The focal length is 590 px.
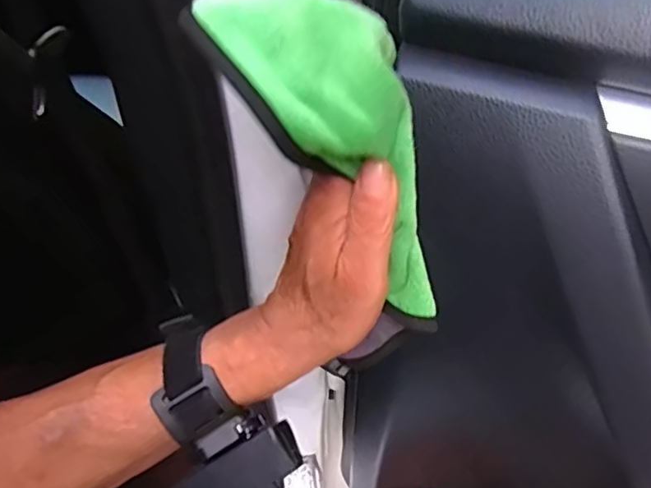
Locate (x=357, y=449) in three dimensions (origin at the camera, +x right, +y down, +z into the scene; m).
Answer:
(0.033, 0.209, 0.596)

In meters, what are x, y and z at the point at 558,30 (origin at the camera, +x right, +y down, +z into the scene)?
(0.101, -0.092, 0.254)

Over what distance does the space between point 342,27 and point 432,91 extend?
0.050m

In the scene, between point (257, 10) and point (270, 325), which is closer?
point (257, 10)

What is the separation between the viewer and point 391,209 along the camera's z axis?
0.955ft

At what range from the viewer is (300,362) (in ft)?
1.041

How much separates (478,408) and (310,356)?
13.04 inches

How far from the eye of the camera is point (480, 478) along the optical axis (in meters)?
0.579

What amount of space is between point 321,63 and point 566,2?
110mm

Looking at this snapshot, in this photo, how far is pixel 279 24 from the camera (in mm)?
258

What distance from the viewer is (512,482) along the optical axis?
22.45 inches

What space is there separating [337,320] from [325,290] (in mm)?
17

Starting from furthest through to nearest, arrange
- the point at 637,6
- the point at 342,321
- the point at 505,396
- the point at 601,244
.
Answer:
the point at 505,396, the point at 342,321, the point at 601,244, the point at 637,6

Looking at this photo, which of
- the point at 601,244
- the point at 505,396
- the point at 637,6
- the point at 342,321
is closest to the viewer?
the point at 637,6

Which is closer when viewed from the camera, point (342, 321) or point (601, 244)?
point (601, 244)

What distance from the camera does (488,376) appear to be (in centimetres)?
58.1

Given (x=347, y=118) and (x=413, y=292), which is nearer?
(x=347, y=118)

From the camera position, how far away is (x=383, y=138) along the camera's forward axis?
274mm

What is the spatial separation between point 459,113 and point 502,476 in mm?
433

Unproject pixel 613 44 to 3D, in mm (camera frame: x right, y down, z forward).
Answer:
(122, -85, 246)

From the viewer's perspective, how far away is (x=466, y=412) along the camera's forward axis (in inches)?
23.11

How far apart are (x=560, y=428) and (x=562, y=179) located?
383 millimetres

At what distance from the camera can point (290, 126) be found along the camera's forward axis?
0.828 ft
